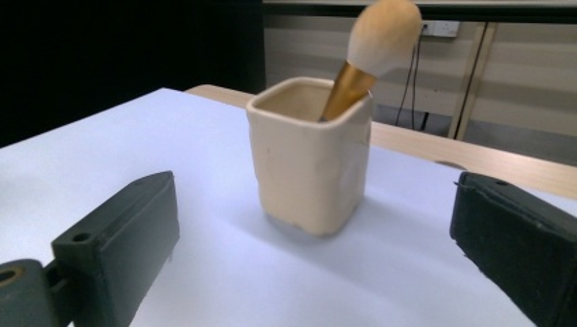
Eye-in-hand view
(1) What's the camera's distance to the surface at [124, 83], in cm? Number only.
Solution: 130.6
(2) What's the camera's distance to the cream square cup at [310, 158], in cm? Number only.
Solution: 20.4
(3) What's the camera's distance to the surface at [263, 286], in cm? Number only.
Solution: 21.8
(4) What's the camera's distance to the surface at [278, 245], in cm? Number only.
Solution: 24.8
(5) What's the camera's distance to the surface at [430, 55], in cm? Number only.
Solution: 126.9
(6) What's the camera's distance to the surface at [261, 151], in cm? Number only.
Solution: 22.9
